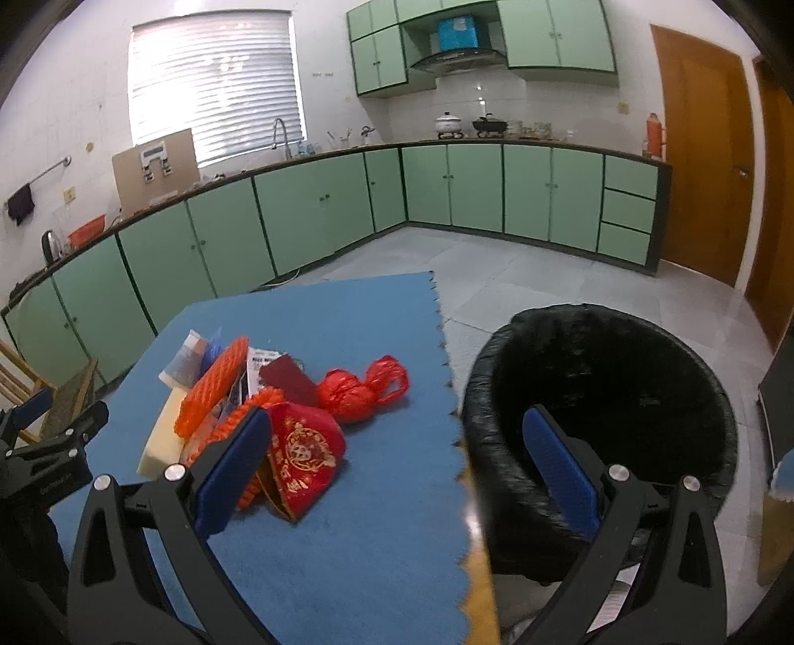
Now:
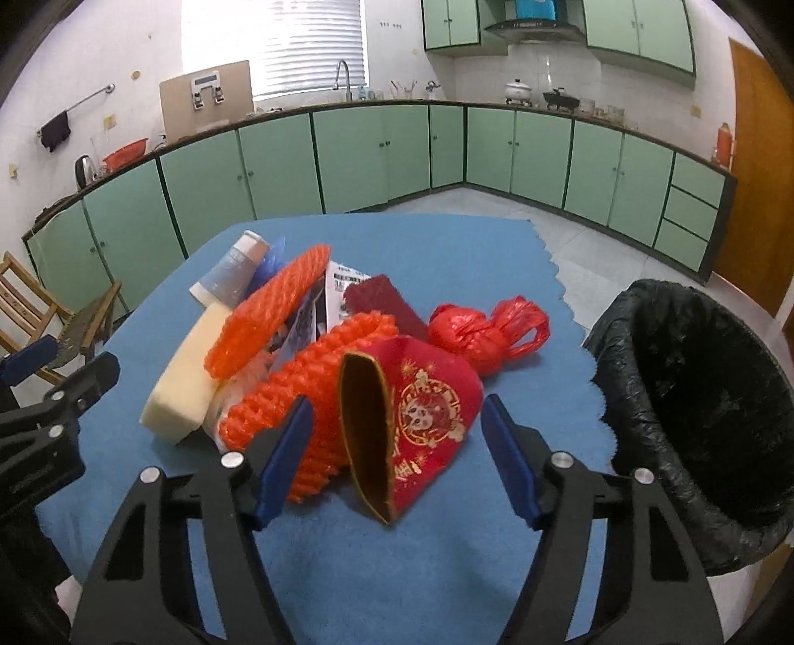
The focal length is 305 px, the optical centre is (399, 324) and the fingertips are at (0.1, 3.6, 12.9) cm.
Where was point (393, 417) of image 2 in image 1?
[280, 453]
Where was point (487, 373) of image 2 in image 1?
[360, 418]
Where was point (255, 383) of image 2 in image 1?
[205, 438]
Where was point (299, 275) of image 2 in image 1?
[222, 366]
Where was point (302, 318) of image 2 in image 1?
[234, 392]
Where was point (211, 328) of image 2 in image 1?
[175, 406]
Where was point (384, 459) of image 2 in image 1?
[274, 479]
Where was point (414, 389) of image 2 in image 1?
[295, 435]
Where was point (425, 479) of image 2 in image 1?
[311, 491]
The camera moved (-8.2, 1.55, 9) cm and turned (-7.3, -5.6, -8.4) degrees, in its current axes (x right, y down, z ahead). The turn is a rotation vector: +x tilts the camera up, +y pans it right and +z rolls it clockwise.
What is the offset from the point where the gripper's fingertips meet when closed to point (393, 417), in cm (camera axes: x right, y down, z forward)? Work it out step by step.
In image 1: (280, 453)
Lens distortion: too large to triangulate
Depth ≈ 13.7 cm
Right of the camera = (x - centre x) * depth / focal length = (393 - 399) * 13.7 / 305 = -0.3 cm
Down from the camera = (y - centre y) * depth / focal length = (417 - 324) * 13.7 / 305 = 4.2 cm
Offset = (right, down, depth) - fingertips = (-0.3, 4.2, 13.7) - (0.1, 3.6, 12.9) = (-0.4, 0.6, 0.8) cm
Between the fingers? maybe
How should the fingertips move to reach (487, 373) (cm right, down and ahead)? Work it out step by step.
In image 1: (360, 418)
Lens distortion: small
Corrected for the turn = (360, 418) rotated by (7.3, 5.6, 8.4) degrees = (381, 372)
Parallax in x = 381 - 487 = -106 px
Pixels from centre = 381 - 399 = -18 px
Depth = (focal length * move right - pixels from centre * move ahead) / parallax = (305 * (-8.2) - (-18) * 9) / (-106) = (-2501 - (-162)) / (-106) = -2339 / (-106) = 22.1 cm
Right of the camera ≈ 6.6 cm
Down from the camera ≈ 3.7 cm
Offset = (right, down, depth) - fingertips = (6.6, 3.7, 22.1) - (0.1, 3.6, 12.9) = (6.5, 0.1, 9.2) cm
Between the fingers? no
